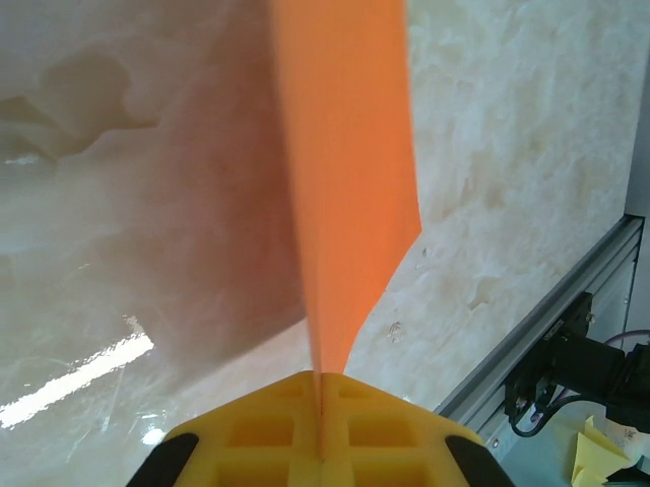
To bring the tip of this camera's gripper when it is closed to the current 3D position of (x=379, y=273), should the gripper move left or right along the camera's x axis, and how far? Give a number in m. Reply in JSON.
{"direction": "right", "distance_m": 0.036}

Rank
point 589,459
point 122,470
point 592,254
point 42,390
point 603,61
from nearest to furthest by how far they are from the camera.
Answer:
point 42,390, point 122,470, point 603,61, point 592,254, point 589,459

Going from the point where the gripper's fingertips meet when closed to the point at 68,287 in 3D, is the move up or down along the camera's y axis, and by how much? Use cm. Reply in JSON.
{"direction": "up", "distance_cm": 2.0}

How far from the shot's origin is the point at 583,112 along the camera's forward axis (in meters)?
0.38

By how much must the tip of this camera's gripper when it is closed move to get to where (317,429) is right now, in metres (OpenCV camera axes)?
(-0.001, -0.004, -0.028)

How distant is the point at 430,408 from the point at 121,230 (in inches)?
10.93

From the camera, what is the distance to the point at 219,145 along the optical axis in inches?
6.30

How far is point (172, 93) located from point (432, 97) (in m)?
0.15

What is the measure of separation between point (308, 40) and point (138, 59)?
0.242 feet

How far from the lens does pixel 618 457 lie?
633mm

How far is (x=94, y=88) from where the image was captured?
5.06 inches

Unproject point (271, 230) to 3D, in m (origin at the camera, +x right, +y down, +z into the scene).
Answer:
(-0.022, -0.007, 0.186)

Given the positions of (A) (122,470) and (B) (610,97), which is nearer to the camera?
(A) (122,470)

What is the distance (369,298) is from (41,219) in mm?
169

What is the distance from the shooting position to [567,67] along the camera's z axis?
13.25 inches

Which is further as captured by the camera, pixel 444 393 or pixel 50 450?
pixel 444 393

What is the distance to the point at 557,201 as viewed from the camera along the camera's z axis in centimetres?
38.9

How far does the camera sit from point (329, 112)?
19.0 centimetres

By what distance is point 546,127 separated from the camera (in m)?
0.34

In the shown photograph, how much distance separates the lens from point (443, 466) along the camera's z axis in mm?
56

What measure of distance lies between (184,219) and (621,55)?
476 mm

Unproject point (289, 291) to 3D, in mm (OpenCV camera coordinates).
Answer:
(-14, 22, 201)

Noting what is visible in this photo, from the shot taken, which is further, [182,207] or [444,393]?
[444,393]

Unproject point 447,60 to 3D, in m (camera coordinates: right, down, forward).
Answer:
(0.077, -0.111, 0.236)

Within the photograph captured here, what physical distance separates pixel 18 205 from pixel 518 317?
40.8 centimetres

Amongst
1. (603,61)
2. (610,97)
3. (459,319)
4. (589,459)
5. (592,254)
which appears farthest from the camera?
(589,459)

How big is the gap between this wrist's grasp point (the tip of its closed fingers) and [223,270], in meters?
0.09
